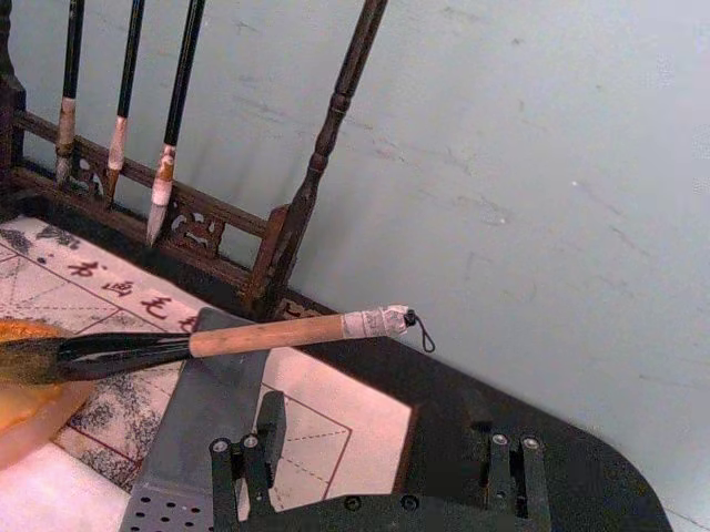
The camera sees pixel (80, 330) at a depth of 309 millimetres.
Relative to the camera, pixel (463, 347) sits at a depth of 437 millimetres.
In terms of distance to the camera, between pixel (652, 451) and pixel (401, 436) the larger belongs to pixel (652, 451).
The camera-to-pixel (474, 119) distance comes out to 361 millimetres.
